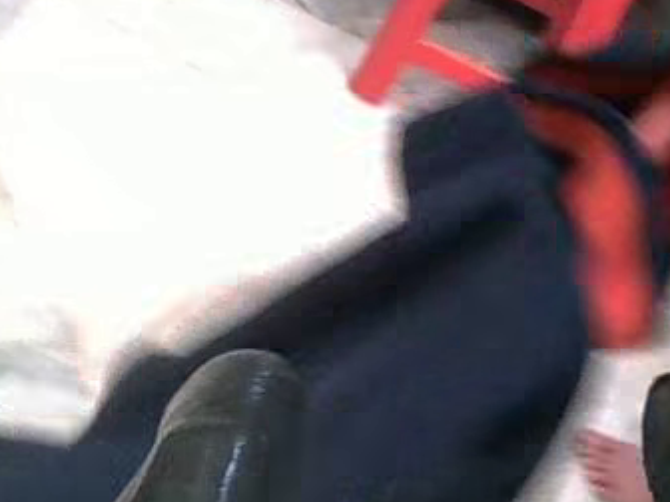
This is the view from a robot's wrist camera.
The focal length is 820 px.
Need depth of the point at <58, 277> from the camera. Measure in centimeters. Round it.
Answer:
It's about 94 cm away.
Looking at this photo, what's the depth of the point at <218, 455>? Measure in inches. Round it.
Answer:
Looks like 3 in.
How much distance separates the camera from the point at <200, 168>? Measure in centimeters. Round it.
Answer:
I'd estimate 109 cm.
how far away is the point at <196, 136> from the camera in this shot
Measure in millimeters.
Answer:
It's roughly 1125 mm from the lens.
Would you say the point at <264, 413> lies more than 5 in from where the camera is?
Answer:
No.
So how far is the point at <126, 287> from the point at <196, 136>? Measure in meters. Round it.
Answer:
Best guess: 0.27 m.
